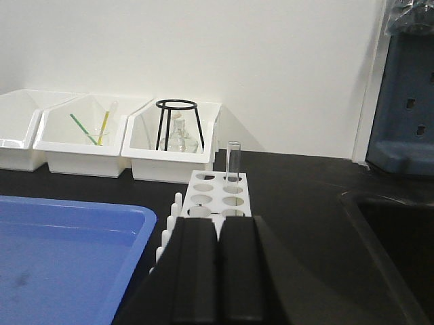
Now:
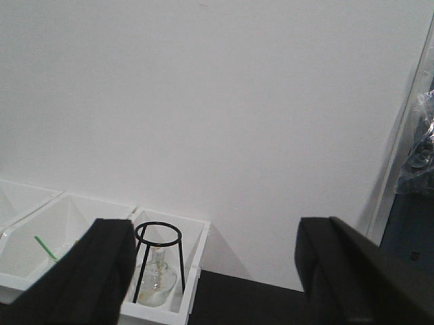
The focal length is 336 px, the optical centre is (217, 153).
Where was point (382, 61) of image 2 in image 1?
out of view
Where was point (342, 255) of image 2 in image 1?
on the gripper
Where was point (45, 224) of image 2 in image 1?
[76, 114]
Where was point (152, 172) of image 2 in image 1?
[163, 63]
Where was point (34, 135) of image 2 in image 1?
[51, 41]
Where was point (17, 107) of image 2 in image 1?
[31, 16]
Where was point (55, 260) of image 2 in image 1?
[91, 140]
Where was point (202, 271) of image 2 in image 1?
[220, 149]
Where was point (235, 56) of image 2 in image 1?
out of view
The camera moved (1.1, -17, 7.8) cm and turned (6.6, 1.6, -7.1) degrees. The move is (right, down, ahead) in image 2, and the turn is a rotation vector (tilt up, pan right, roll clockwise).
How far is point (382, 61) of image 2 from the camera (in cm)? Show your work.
In image 1: out of view, so can't triangulate
Depth by eye ≈ 60.5 cm
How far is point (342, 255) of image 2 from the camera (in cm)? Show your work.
In image 1: it moves with the camera, so can't triangulate
Depth by eye ≈ 9.2 cm
